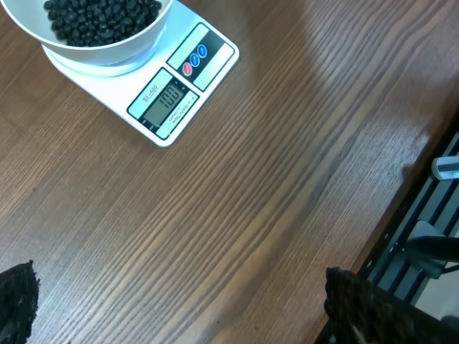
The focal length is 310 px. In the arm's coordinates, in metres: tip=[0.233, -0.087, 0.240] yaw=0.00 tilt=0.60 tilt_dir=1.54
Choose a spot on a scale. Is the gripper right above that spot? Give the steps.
Scale: at (156, 87)
Spot straight below the gripper: (181, 236)
Error right in the picture: about -0.030 m
Error up in the picture: about 0.163 m
Picture right, in the arm's axes = (cos(yaw), sin(yaw)) = (cos(0.00), sin(0.00)) = (1.000, 0.000)
Picture up, in the arm's axes = (-sin(yaw), cos(yaw)) = (0.000, 1.000)
Move = error right * picture right + error up * picture up = -0.030 * (1.000, 0.000) + 0.163 * (0.000, 1.000) = (-0.030, 0.163) m
Goal = tip + move = (0.233, -0.087) + (-0.030, 0.163) = (0.203, 0.076) m
Distance to move = sqrt((-0.030)^2 + 0.163^2) = 0.166 m
Lined up (within 0.02 m)? 0.166 >= 0.02, so no
